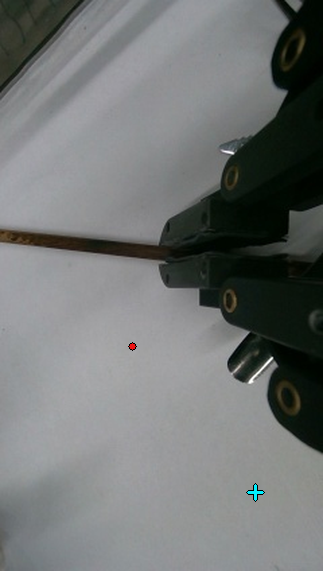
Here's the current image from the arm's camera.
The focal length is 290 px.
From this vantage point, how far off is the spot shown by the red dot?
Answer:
12.3cm
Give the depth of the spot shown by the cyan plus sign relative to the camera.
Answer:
10.7cm
